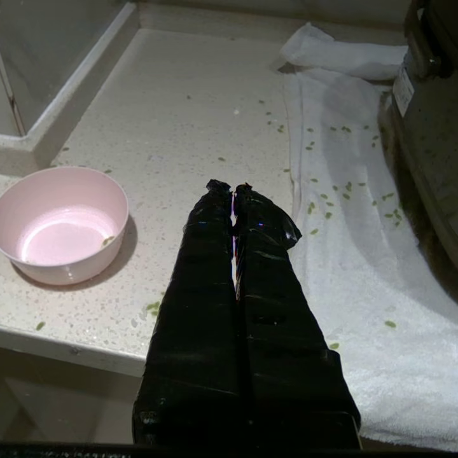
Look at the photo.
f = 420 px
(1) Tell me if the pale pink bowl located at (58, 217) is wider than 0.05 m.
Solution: yes
